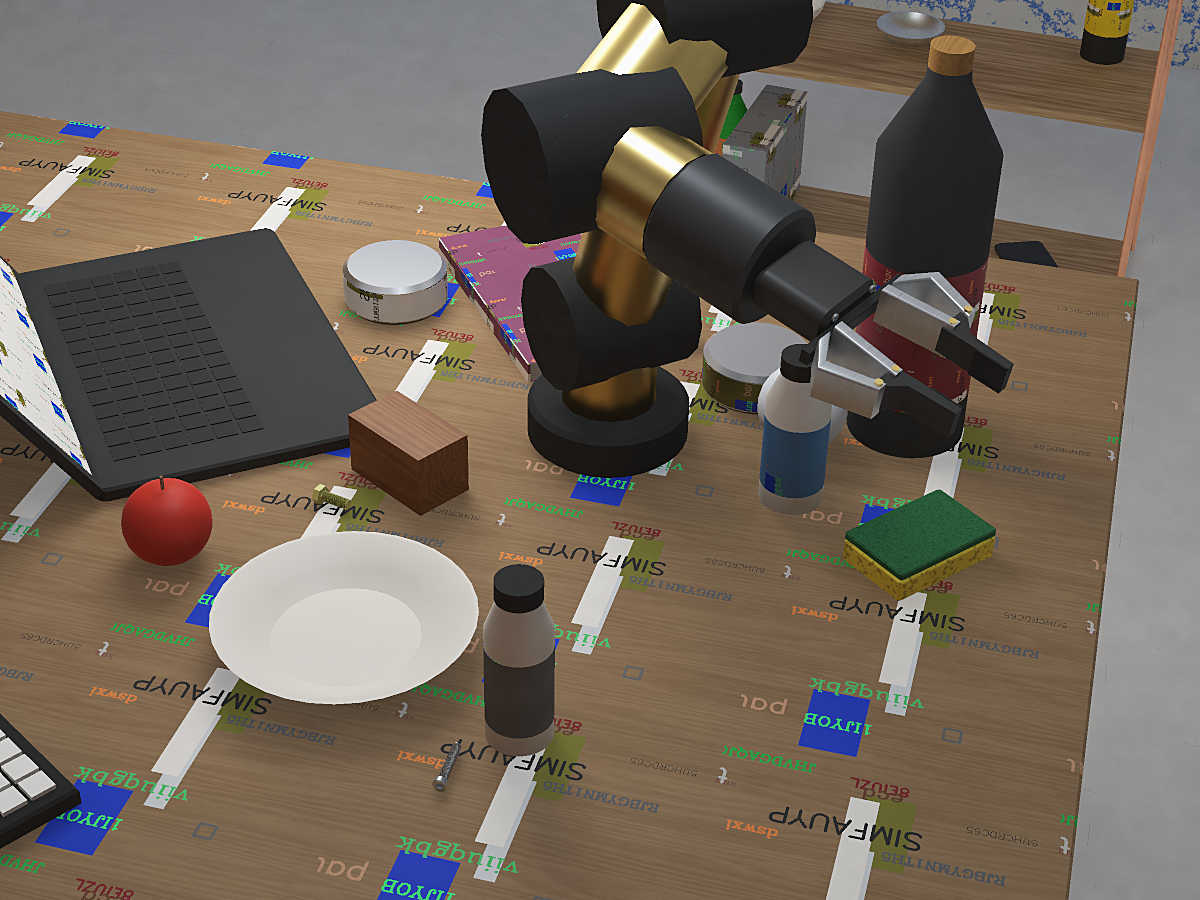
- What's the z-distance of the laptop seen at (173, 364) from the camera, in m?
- 1.59 m.
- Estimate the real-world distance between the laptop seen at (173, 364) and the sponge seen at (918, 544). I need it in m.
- 0.59 m.
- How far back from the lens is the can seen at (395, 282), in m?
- 1.65 m.
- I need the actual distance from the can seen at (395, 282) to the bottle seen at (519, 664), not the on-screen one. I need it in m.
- 0.52 m.
